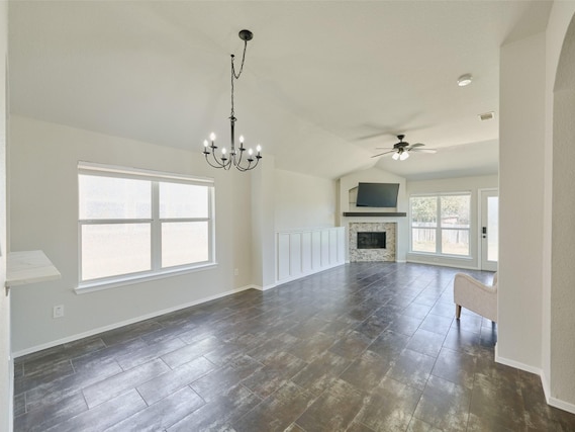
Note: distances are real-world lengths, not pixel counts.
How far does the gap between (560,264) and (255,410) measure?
248 centimetres

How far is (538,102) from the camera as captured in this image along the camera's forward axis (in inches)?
87.0

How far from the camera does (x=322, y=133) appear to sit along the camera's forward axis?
461 centimetres

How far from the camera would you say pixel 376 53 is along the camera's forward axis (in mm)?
2400

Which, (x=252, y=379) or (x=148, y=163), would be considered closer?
(x=252, y=379)

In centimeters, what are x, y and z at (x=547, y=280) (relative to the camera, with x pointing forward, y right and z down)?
(204, 205, 51)

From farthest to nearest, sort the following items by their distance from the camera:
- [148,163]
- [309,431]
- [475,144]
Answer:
[475,144] > [148,163] > [309,431]

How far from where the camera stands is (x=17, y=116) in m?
2.57

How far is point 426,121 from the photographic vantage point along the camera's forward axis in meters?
4.04

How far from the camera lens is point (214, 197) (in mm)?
4279

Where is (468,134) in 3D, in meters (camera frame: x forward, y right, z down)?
(4.67, 3.27, -1.48)

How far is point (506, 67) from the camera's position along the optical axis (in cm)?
234

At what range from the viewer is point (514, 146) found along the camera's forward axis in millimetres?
2304

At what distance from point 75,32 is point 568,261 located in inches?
162

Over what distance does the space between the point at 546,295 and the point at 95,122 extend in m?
4.65

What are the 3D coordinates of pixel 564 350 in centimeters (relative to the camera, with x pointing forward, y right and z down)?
(189, 202, 98)

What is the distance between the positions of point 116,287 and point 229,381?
2.02 meters

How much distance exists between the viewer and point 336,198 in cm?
747

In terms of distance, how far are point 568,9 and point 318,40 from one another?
1.61 m

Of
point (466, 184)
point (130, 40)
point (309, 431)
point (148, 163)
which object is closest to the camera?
point (309, 431)

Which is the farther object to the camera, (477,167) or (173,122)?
(477,167)

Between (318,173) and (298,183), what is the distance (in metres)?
0.72

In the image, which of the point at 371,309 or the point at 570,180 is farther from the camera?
the point at 371,309
